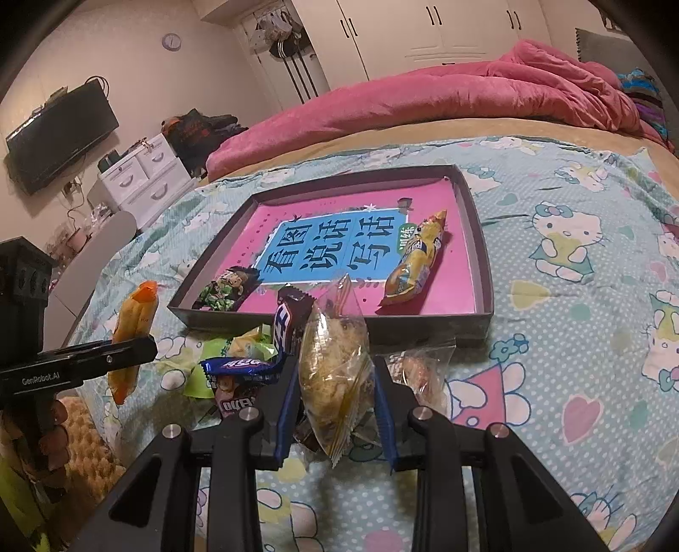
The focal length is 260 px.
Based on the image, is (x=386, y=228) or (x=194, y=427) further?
(x=386, y=228)

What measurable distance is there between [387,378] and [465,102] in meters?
0.689

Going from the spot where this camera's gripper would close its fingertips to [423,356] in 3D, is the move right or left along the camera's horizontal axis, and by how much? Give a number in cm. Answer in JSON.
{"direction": "right", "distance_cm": 5.1}

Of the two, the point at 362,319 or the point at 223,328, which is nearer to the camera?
the point at 362,319

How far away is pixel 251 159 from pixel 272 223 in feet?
1.320

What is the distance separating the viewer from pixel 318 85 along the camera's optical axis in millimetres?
2393

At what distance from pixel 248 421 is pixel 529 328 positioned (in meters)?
0.181

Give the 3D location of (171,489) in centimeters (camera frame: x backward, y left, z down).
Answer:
(-4.2, 4.2, 4.9)

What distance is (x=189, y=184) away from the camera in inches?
54.68

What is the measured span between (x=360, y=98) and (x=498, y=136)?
0.369 meters

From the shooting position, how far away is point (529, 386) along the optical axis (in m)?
0.120

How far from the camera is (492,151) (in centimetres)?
31.4

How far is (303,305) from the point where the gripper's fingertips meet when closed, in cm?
5.1

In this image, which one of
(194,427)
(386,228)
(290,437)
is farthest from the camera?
(386,228)

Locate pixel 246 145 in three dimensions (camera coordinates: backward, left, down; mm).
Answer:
(-618, 256, -431)

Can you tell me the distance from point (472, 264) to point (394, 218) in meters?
0.109

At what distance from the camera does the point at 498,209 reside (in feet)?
0.767

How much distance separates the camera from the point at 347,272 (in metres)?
0.237

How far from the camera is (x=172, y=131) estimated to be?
1354mm

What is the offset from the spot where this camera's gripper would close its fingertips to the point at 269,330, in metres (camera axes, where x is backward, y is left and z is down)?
(-0.054, 0.050, -0.012)

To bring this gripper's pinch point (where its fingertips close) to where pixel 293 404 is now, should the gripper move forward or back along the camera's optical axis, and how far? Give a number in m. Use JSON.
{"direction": "back", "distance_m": 0.038}

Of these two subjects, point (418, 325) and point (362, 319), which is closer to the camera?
point (362, 319)

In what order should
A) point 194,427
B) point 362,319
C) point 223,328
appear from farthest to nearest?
point 223,328
point 194,427
point 362,319

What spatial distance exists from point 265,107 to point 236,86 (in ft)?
1.907

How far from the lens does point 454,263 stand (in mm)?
204

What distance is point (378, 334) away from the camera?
0.173 m

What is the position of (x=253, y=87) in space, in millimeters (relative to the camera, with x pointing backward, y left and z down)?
(-2323, 1025, -2596)
